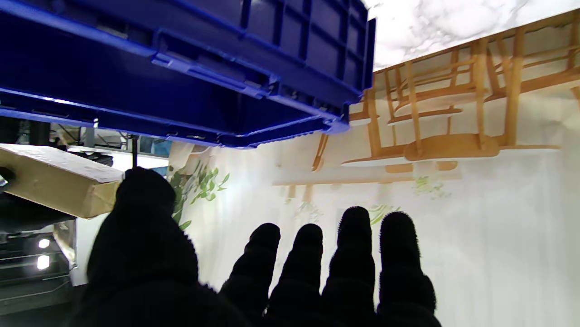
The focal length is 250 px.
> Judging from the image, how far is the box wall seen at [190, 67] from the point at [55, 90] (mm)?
187
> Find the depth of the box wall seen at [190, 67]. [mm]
127
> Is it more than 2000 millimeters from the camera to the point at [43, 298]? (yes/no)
yes
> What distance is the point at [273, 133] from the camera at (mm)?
308
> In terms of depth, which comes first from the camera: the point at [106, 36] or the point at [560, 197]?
point at [106, 36]
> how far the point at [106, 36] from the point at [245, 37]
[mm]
66
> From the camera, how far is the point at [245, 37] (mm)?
137
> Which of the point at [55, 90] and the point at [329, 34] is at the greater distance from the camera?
point at [55, 90]
